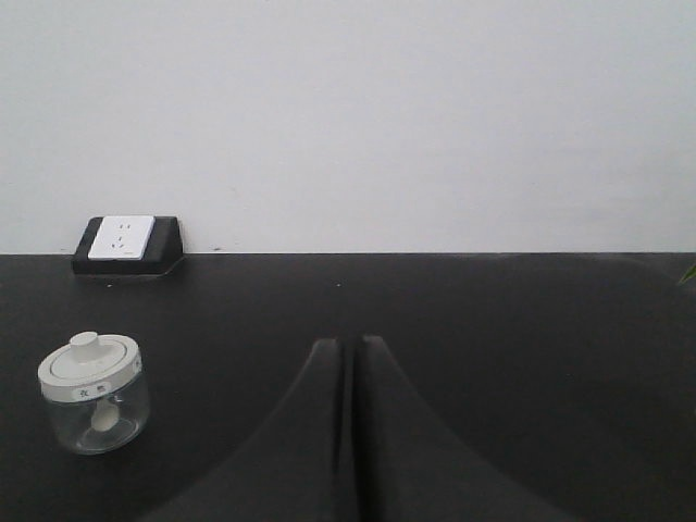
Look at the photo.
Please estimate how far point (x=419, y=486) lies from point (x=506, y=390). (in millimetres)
Roughly 504 mm.
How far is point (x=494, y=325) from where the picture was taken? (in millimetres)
Roughly 657 mm.
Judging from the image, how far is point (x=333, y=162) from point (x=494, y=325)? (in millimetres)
Roughly 361 mm.
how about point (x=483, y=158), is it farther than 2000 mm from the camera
No.
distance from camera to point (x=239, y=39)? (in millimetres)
Roughly 785 mm.
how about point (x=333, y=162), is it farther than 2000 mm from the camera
No.
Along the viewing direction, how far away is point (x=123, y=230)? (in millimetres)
Roughly 874 mm.
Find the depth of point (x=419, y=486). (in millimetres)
Roughly 68 mm.
